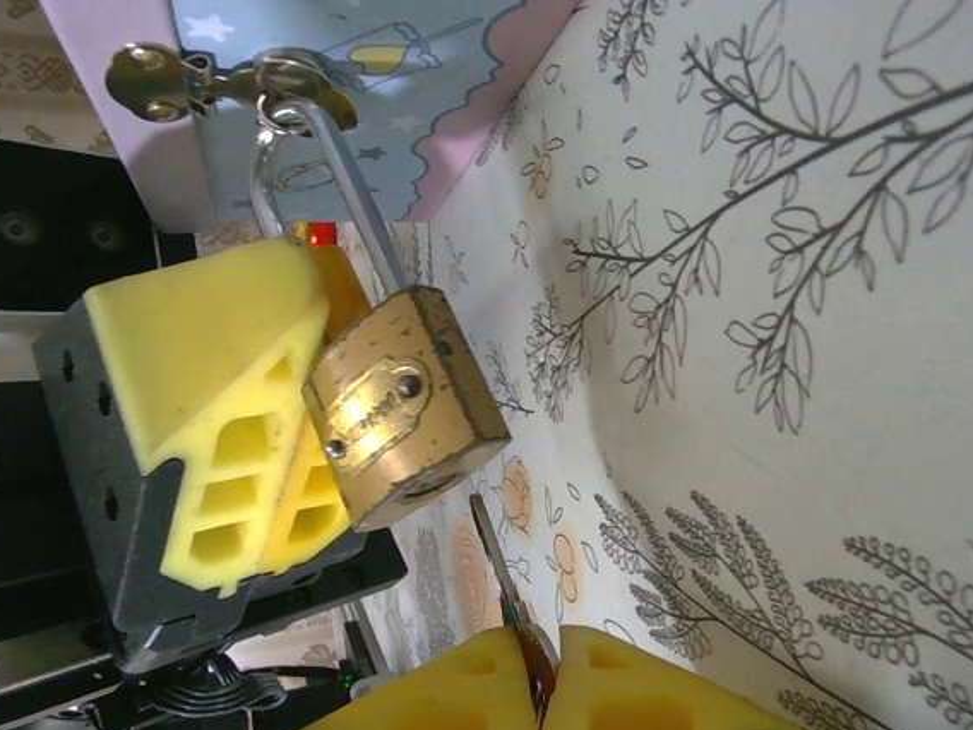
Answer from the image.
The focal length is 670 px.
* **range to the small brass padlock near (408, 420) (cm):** 9.7
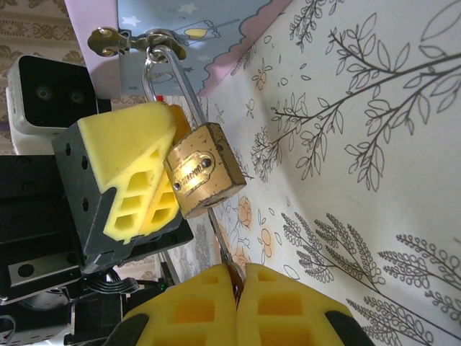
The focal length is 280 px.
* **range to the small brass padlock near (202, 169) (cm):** 10.1
